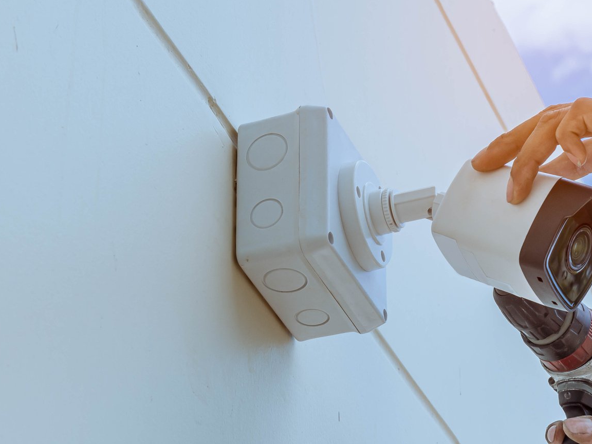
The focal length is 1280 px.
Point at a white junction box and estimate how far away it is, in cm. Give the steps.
Location: (306, 226)
Edge pixels: (281, 114), (336, 332)
Size in pixels = sqrt((336 - 281)**2 + (332 - 114)**2) = 225 px
Real size ~ 13.1 cm
Depth = focal length * real size / size in pixels = 1280 * 13.1 / 225 = 74.5 cm
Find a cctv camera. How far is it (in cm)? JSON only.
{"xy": [530, 236], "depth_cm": 73.8}
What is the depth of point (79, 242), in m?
0.619
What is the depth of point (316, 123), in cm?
75.0
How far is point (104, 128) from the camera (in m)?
0.653
